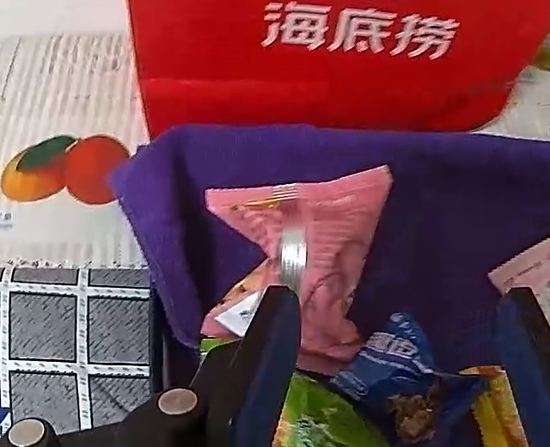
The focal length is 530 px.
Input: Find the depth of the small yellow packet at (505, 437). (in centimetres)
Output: Approximately 22cm.
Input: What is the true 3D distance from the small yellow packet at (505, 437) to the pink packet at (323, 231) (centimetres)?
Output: Approximately 13cm.
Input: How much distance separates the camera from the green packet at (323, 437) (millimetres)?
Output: It's roughly 178mm from the lens.
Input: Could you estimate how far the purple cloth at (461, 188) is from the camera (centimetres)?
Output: It's about 29cm away.
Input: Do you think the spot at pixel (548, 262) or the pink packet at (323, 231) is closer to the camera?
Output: The pink packet at (323, 231) is in front.
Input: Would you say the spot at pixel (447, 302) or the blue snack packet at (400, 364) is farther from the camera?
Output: The spot at pixel (447, 302) is the more distant one.
